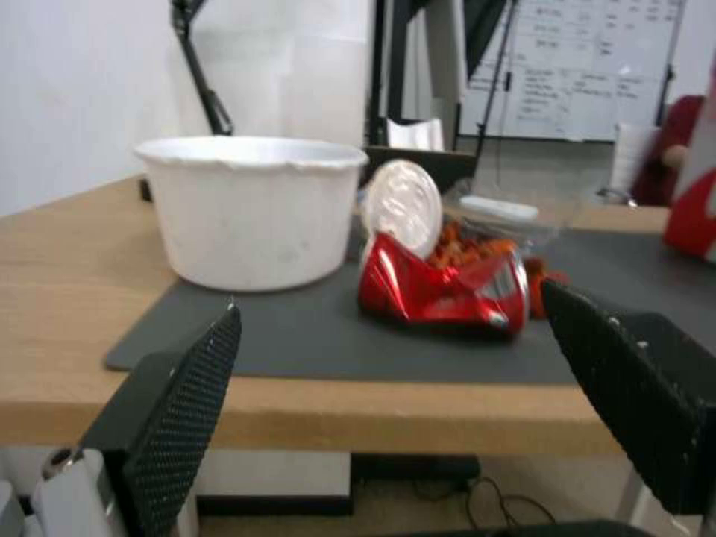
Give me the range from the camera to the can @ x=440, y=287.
29 centimetres
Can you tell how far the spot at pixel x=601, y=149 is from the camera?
268 centimetres
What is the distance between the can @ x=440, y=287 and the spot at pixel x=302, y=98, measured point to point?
56 centimetres
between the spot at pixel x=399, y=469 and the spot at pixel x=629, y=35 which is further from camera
the spot at pixel x=629, y=35
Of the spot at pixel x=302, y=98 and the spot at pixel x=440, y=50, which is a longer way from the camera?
the spot at pixel x=440, y=50
